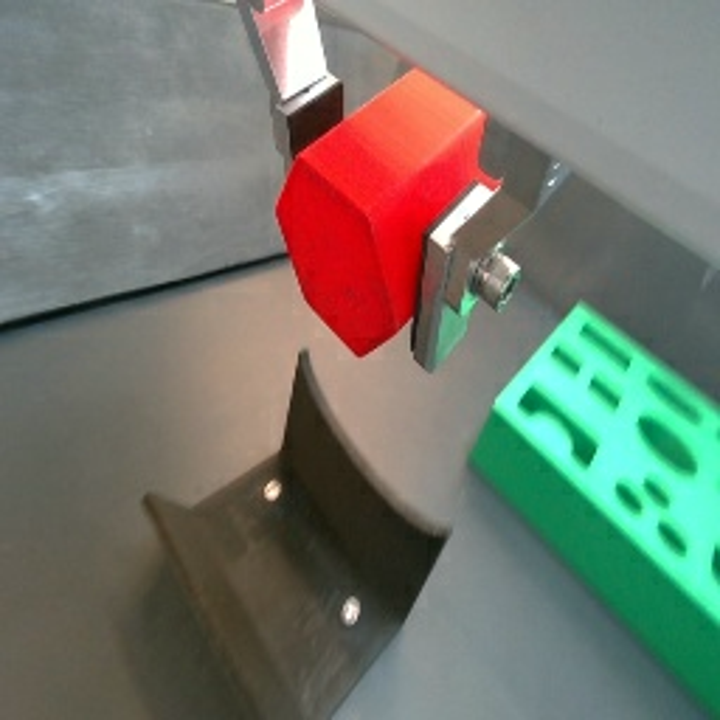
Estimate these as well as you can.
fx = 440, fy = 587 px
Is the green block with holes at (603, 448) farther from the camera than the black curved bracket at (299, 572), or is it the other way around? the green block with holes
